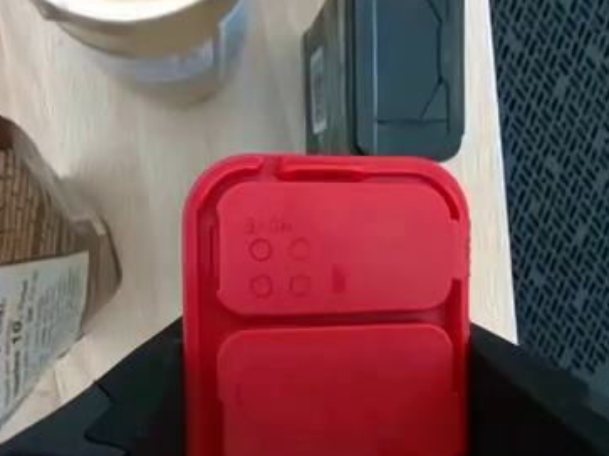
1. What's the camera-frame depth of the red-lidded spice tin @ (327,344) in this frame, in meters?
0.083 meters
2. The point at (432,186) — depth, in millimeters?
91 millimeters
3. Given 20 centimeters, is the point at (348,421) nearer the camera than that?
yes
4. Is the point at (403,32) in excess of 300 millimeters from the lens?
no
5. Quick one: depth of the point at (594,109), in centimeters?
59.4 centimeters
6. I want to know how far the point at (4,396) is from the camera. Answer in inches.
5.1 inches
